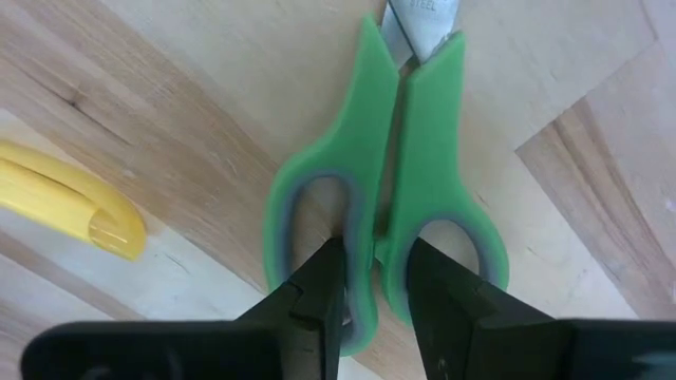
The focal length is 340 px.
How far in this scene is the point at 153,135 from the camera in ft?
0.292

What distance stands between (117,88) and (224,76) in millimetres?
26

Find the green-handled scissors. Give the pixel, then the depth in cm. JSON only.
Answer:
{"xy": [416, 126], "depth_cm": 8.5}

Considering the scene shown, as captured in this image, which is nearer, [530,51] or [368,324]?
[530,51]

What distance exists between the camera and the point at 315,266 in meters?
0.083

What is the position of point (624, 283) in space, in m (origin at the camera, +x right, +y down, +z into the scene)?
(0.104, 0.033, 0.124)

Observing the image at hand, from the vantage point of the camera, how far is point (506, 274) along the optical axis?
111 millimetres

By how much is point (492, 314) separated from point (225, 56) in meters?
0.080

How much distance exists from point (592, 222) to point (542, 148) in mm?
35

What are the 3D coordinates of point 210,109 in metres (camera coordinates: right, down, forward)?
(-0.032, -0.021, 0.087)

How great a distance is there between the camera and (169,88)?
0.084 meters

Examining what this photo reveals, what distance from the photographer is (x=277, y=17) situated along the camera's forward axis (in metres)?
0.080

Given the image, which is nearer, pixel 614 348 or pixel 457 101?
pixel 614 348

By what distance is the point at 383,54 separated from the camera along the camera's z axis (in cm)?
7.9

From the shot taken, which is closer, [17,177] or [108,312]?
[17,177]

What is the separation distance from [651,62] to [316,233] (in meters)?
0.102

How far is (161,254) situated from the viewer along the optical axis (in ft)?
0.343

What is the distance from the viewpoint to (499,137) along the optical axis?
0.096 m
